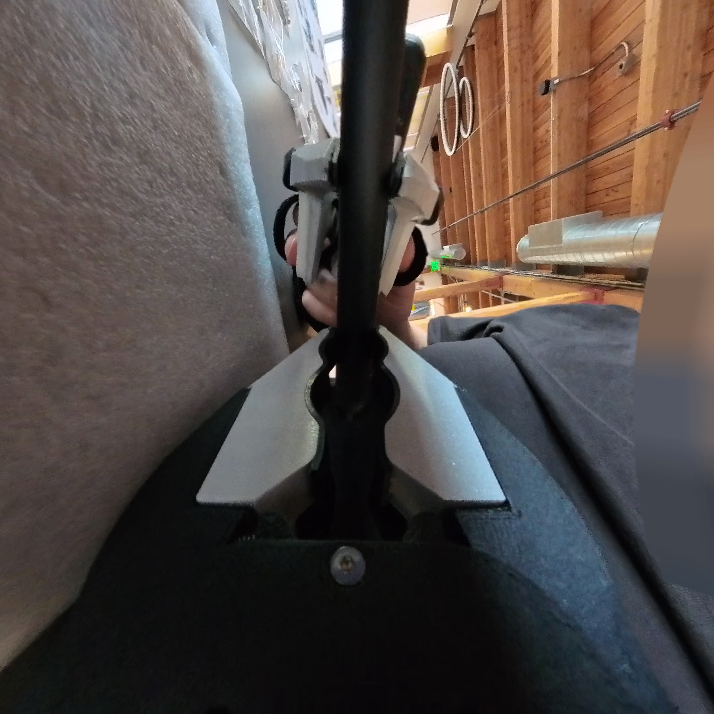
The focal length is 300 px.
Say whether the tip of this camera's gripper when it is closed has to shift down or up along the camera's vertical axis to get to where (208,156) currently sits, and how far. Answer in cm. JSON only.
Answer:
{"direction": "up", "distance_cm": 6.7}

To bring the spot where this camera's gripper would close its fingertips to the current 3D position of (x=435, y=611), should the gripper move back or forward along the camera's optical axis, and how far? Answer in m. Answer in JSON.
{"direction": "back", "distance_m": 0.108}

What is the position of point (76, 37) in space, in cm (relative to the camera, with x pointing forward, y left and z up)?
(7.1, 6.6, 7.5)

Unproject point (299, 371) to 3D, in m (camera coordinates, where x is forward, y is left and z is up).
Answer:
(0.103, 0.020, -0.005)

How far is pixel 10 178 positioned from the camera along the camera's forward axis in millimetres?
54

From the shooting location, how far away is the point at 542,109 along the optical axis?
12.869 feet

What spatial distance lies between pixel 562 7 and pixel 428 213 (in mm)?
4785

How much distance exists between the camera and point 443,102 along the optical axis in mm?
4840

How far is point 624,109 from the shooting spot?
2.712 metres

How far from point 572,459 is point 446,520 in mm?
194

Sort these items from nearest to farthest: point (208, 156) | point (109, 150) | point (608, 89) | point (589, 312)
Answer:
1. point (109, 150)
2. point (208, 156)
3. point (589, 312)
4. point (608, 89)

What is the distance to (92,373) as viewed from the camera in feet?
0.206

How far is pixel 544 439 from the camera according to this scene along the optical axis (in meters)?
0.219

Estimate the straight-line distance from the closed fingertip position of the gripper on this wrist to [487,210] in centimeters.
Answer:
576.7

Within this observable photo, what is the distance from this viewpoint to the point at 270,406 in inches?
3.48

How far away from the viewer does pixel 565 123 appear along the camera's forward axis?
319.6 centimetres

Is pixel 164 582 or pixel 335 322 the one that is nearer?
pixel 164 582

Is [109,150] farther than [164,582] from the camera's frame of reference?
Yes

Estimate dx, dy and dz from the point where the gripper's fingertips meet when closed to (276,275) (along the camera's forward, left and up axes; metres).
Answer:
(0.036, 0.050, 0.037)

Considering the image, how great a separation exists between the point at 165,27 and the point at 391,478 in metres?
0.166

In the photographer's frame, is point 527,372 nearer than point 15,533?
No

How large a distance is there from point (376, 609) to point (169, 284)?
9.4 cm

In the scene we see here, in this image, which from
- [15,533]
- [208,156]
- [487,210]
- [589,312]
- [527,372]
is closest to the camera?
[15,533]

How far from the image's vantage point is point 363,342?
124 mm

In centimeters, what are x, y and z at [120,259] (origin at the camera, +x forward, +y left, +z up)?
(7.3, 5.8, 2.4)

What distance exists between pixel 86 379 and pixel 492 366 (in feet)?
0.925

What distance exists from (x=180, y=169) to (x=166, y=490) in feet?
0.333
